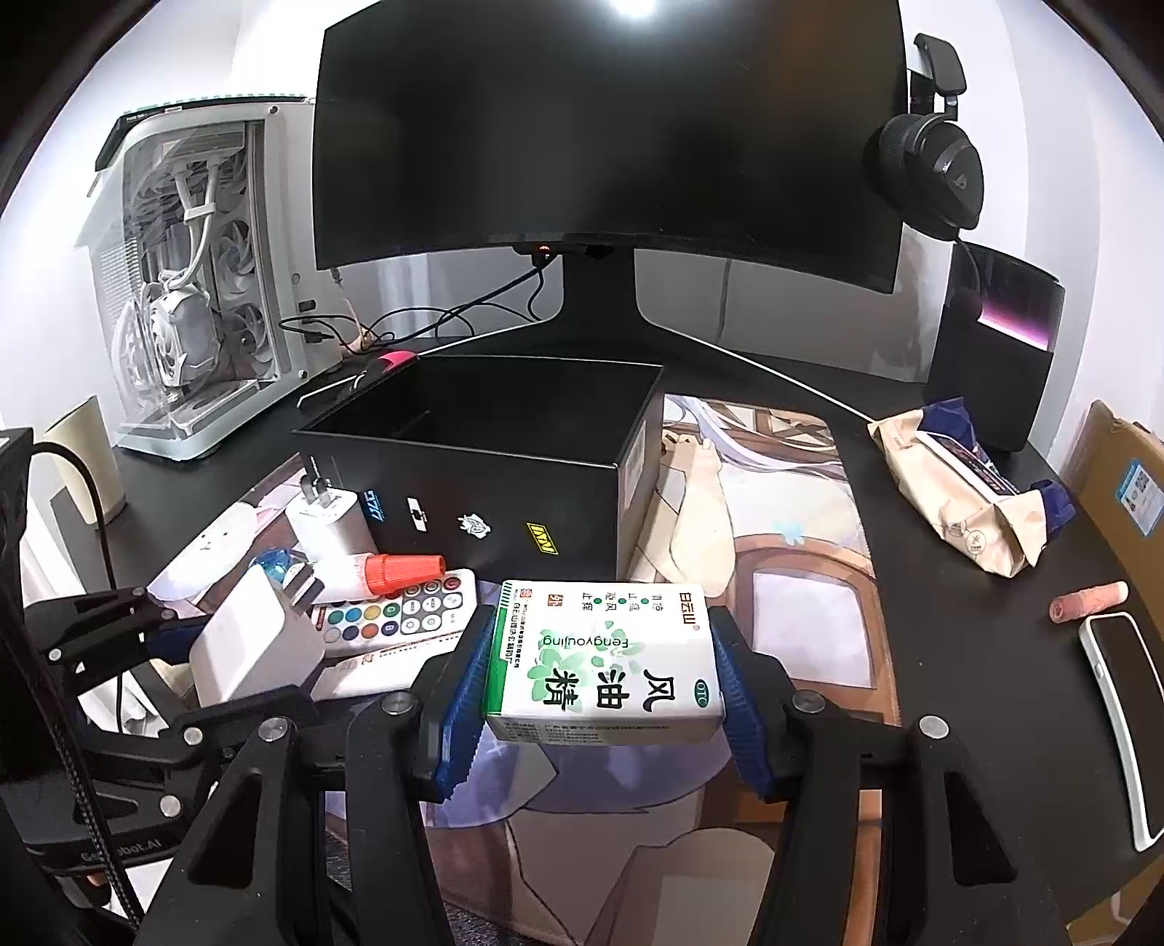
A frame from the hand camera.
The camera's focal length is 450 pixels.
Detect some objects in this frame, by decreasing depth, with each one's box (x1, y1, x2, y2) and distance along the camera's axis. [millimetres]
white remote control: [313, 569, 477, 659], 187 mm
white power adapter: [286, 475, 378, 562], 181 mm
white tube with orange cap: [312, 554, 446, 604], 180 mm
black open box: [298, 354, 664, 581], 170 mm
white power adapter: [190, 565, 324, 707], 110 mm
cardboard box: [482, 581, 723, 745], 99 mm

